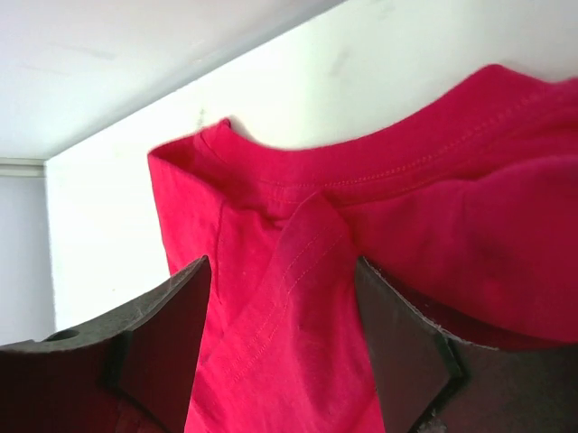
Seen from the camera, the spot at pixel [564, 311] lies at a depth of 9.7 cm.
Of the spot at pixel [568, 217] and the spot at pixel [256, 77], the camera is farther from the spot at pixel [256, 77].
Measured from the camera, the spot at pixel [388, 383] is 10.4 cm away.
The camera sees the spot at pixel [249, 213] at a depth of 19.2 cm.
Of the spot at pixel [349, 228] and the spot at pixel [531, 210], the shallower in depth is the spot at pixel [531, 210].
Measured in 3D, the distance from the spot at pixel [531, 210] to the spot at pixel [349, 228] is 6.3 cm.
